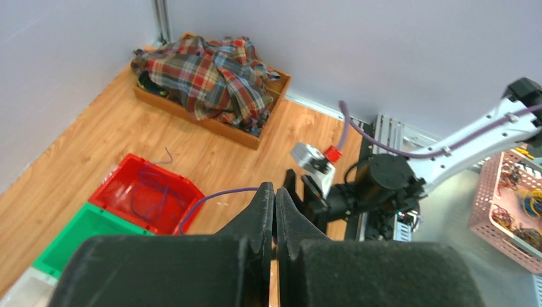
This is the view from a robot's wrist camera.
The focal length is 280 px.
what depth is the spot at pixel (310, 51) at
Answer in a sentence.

Looking through the camera, the spot at pixel (310, 51) is about 772 millimeters away.

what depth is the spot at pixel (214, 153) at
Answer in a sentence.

Looking through the camera, the spot at pixel (214, 153) is about 693 millimeters away.

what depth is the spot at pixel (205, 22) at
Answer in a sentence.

Looking through the camera, the spot at pixel (205, 22) is about 801 millimeters away.

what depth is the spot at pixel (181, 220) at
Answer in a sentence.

Looking through the camera, the spot at pixel (181, 220) is about 550 millimeters away.

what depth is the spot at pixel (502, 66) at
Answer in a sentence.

Looking through the camera, the spot at pixel (502, 66) is about 651 millimeters away.

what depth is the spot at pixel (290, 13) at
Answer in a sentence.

Looking through the camera, the spot at pixel (290, 13) is about 704 millimeters away.

